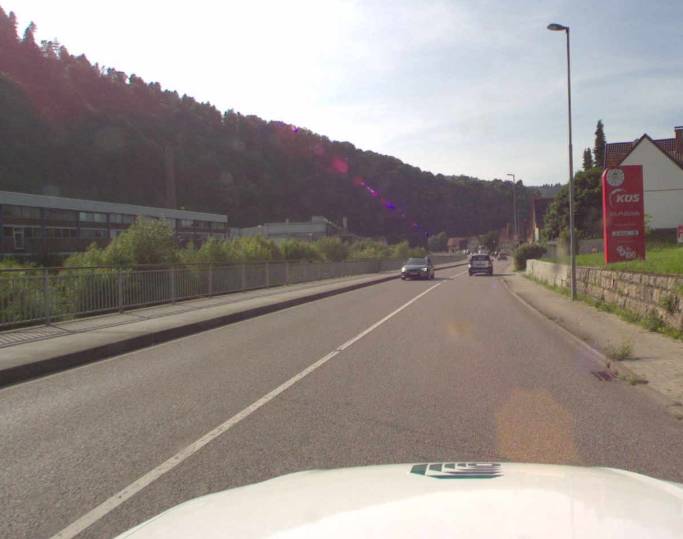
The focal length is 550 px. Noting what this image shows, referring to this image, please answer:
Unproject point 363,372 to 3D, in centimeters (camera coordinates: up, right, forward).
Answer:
(-136, 36, 747)

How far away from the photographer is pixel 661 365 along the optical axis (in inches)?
252

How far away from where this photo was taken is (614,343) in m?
8.11

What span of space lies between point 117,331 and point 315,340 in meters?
3.91

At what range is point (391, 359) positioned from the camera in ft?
27.4

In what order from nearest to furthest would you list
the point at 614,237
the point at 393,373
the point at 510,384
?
the point at 510,384 < the point at 393,373 < the point at 614,237

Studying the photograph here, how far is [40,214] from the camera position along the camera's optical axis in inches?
3126

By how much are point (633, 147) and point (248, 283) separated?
3316 cm

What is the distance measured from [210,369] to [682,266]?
8359 millimetres

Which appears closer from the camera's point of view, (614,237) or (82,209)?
(614,237)

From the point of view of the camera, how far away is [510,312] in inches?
565

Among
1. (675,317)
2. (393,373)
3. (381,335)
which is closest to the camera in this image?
(393,373)

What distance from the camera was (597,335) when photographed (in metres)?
9.00

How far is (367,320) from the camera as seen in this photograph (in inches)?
533

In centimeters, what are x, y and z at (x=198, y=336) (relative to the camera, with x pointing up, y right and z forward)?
(-133, -275, 1204)

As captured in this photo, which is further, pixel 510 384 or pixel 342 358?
pixel 342 358

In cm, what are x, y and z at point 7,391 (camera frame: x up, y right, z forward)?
(-146, -394, 772)

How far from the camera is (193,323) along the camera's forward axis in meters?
12.8

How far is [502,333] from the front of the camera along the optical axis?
1055 centimetres

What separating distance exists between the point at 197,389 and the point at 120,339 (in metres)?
4.05

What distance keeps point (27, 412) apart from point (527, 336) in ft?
24.6

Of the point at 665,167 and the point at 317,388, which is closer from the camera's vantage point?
the point at 317,388

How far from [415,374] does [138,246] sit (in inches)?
2202
